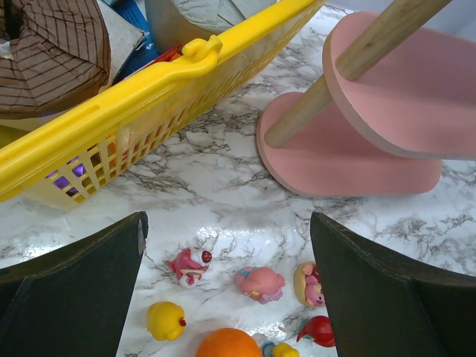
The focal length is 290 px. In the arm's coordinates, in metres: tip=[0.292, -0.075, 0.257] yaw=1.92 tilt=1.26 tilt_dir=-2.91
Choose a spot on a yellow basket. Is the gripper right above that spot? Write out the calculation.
Yellow basket: pixel (109, 132)
Where the gripper would land: (165, 262)
Gap right in the picture ≈ -0.064 m
Gap up in the picture ≈ 0.047 m
Picture right, in the arm's axes = (cos(yaw), sin(yaw)) = (cos(1.92), sin(1.92)) = (-0.342, 0.940)
Picture up, in the arm's axes = (-sin(yaw), cos(yaw)) = (-0.940, -0.342)
Move = gap right × picture right + gap up × picture up = -0.064 × (-0.342, 0.940) + 0.047 × (-0.940, -0.342) = (-0.022, -0.076) m
New position = tip + move = (0.292, -0.075) + (-0.022, -0.076) = (0.270, -0.151) m
Length of the move = √((-0.022)² + (-0.076)²) = 0.079 m
Lined up (within 0.02 m)? 0.079 ≥ 0.02, so no
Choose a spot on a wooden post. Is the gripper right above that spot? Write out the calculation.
Wooden post: pixel (404, 16)
Where the gripper would land: (165, 262)
Gap right in the picture ≈ 0.131 m
Gap up in the picture ≈ 0.164 m
Picture right, in the arm's axes = (cos(yaw), sin(yaw)) = (cos(1.92), sin(1.92)) = (-0.342, 0.940)
Picture up, in the arm's axes = (-sin(yaw), cos(yaw)) = (-0.940, -0.342)
Move = gap right × picture right + gap up × picture up = 0.131 × (-0.342, 0.940) + 0.164 × (-0.940, -0.342) = (-0.199, 0.067) m
New position = tip + move = (0.292, -0.075) + (-0.199, 0.067) = (0.093, -0.008) m
Length of the move = √((-0.199)² + 0.067²) = 0.210 m
Lined up (within 0.02 m)? 0.210 ≥ 0.02, so no
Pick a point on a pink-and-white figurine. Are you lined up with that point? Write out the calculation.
Pink-and-white figurine: pixel (192, 262)
Where the gripper would land: (165, 262)
Gap right in the picture ≈ 0.022 m
Gap up in the picture ≈ -0.004 m
Picture right, in the arm's axes = (cos(yaw), sin(yaw)) = (cos(1.92), sin(1.92)) = (-0.342, 0.940)
Picture up, in the arm's axes = (-sin(yaw), cos(yaw)) = (-0.940, -0.342)
Move = gap right × picture right + gap up × picture up = 0.022 × (-0.342, 0.940) + (-0.004) × (-0.940, -0.342) = (-0.004, 0.022) m
New position = tip + move = (0.292, -0.075) + (-0.004, 0.022) = (0.288, -0.053) m
Length of the move = √((-0.004)² + 0.022²) = 0.022 m
Lined up (within 0.02 m)? 0.022 ≥ 0.02, so no
